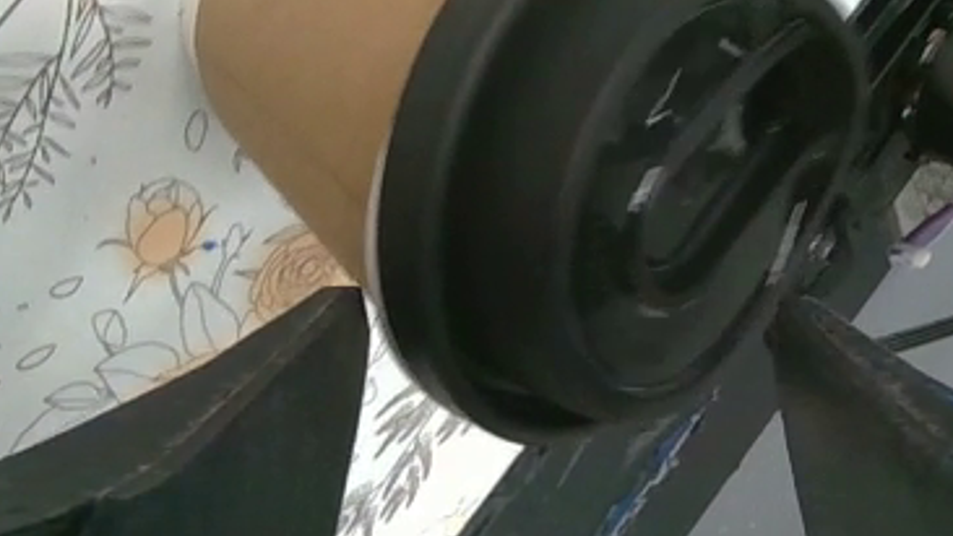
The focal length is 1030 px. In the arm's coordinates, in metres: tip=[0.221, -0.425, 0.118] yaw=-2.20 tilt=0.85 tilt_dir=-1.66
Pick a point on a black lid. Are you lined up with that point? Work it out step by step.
Black lid: pixel (623, 141)
Going straight down, the gripper lands at: (566, 314)
Offset right in the picture ≈ 0.000 m
Offset up in the picture ≈ 0.032 m
Picture right, in the arm's axes = (cos(yaw), sin(yaw)) = (cos(-2.20), sin(-2.20)) = (-0.589, -0.808)
Picture up, in the arm's axes = (-sin(yaw), cos(yaw)) = (0.808, -0.589)
Move = offset right × picture right + offset up × picture up = 0.000 × (-0.589, -0.808) + 0.032 × (0.808, -0.589) = (0.026, -0.019) m
New position = tip + move = (0.221, -0.425) + (0.026, -0.019) = (0.247, -0.444) m
Length of the move = √(0.026² + (-0.019)²) = 0.032 m
Lined up (within 0.02 m)? 0.032 ≥ 0.02, so no
